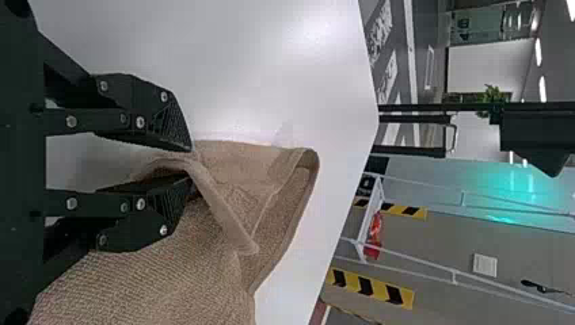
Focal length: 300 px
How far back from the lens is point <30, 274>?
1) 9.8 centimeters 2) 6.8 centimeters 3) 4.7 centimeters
1
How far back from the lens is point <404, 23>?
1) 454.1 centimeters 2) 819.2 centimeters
1
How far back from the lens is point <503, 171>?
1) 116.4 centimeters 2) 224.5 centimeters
2
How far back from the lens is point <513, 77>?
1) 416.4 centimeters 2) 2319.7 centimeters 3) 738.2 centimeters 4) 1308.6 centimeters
3
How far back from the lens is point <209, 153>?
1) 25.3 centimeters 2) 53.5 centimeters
1
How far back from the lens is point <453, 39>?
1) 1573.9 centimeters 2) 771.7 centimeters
2
